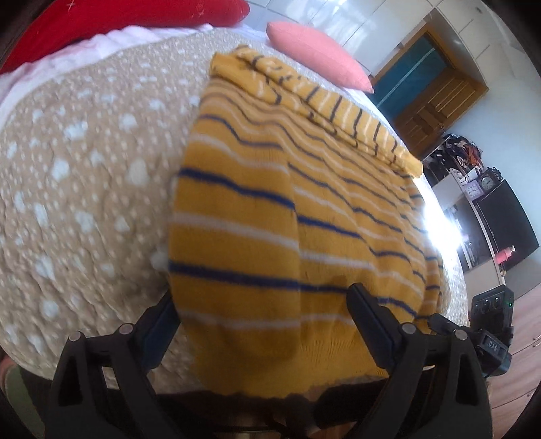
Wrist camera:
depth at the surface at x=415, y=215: 24.2 cm.
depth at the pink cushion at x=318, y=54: 47.2 cm.
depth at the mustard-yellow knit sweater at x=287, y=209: 10.2 cm.
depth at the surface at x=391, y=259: 14.1 cm.
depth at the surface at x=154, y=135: 10.0 cm.
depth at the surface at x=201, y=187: 8.7 cm.
